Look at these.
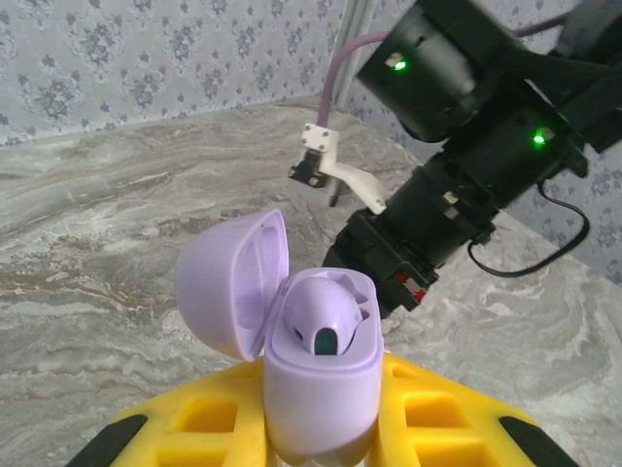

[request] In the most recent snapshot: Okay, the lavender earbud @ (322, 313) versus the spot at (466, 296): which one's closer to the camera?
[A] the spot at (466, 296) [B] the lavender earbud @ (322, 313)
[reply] B
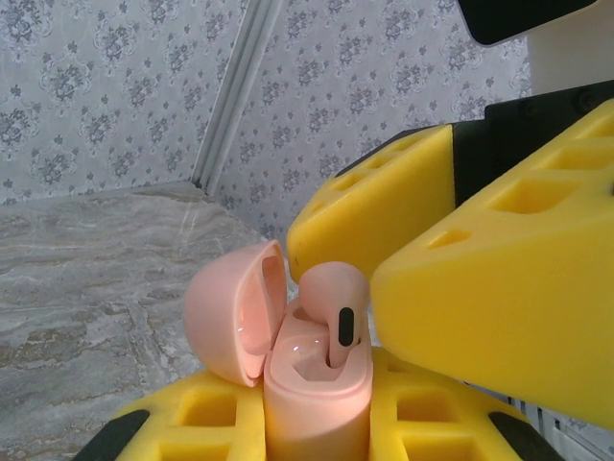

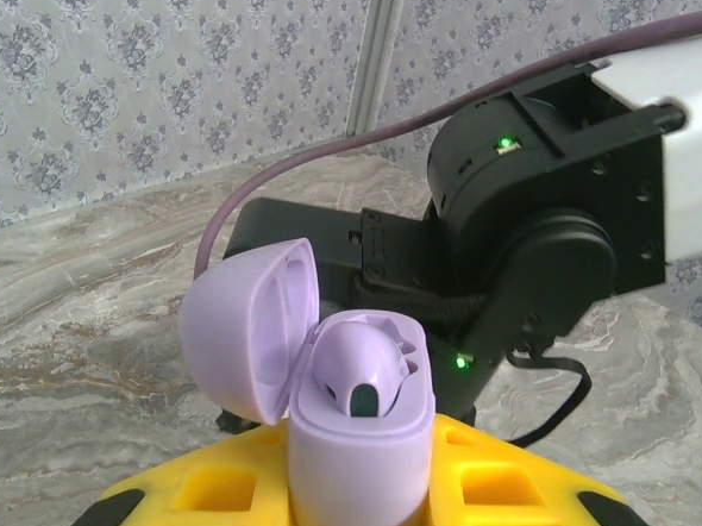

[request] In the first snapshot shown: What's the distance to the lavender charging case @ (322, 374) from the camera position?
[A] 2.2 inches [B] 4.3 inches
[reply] A
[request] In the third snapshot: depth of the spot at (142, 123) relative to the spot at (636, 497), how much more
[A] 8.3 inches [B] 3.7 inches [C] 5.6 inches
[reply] A
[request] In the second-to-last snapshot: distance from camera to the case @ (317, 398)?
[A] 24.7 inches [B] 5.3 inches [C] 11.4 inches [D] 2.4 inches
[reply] D
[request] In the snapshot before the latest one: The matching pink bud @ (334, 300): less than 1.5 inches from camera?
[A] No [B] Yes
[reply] A
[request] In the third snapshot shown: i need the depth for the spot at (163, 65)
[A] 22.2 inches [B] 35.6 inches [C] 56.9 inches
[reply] A
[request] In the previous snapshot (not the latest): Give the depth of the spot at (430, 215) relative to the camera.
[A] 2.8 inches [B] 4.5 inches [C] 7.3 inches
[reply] B
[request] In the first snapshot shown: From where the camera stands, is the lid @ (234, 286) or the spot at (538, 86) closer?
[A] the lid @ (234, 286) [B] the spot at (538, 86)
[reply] A
